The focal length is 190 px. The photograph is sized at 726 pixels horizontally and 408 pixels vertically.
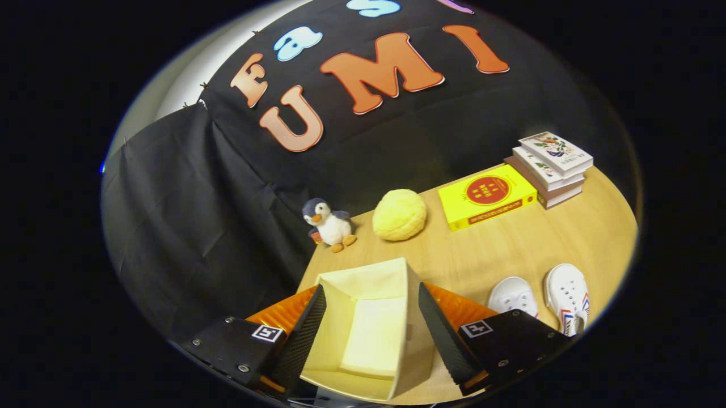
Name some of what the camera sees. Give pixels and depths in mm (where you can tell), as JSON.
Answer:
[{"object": "round yellow plush", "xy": [399, 214], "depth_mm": 491}, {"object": "small penguin plush", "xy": [330, 224], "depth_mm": 636}, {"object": "yellow book", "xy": [486, 195], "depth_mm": 438}, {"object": "cream storage box", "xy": [363, 271], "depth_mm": 305}, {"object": "outer shoe", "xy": [567, 297]}, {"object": "wooden table", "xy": [527, 243], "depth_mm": 300}]

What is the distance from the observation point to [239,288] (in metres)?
0.739

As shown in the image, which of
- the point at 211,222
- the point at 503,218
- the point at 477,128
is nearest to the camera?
the point at 503,218

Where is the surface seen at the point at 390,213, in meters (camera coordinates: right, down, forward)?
(0.056, 0.006, 0.500)

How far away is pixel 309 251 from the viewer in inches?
42.43

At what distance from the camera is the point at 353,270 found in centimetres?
31.9

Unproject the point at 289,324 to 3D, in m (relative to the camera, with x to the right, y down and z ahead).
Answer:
(-0.045, 0.074, 0.080)

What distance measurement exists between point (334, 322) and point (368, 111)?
753 mm

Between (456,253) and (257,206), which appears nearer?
(456,253)

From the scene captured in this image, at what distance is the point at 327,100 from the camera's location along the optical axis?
586 millimetres

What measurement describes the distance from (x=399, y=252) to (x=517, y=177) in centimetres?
43.9

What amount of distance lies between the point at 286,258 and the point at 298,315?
1.062 metres

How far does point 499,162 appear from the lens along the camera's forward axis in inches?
23.35

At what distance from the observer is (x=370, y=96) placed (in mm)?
549

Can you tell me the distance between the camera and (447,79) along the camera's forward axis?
1.442 ft

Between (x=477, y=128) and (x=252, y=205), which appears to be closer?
(x=477, y=128)

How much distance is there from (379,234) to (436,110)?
0.531 m

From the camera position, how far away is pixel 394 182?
2.579ft
